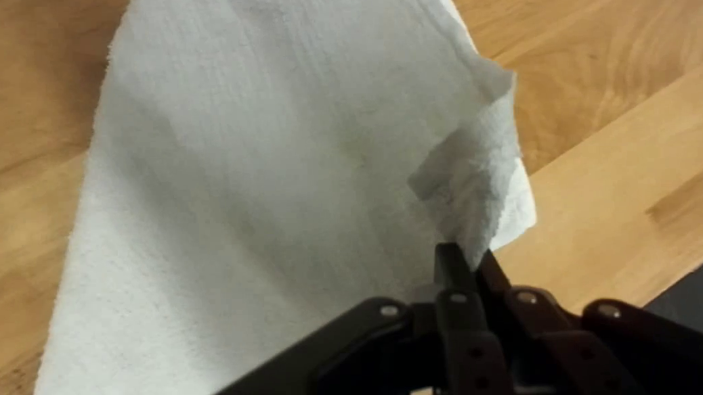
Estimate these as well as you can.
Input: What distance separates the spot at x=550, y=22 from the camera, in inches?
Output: Roughly 13.0 inches
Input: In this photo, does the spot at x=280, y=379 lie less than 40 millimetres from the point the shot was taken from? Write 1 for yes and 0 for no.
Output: 0
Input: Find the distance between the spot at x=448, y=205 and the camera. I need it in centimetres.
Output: Roughly 18.1 centimetres
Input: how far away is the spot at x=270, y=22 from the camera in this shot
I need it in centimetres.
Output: Roughly 23.2 centimetres
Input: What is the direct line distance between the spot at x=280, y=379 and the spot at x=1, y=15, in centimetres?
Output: Roughly 25.8 centimetres
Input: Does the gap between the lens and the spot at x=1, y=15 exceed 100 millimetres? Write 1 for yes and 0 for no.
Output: 1
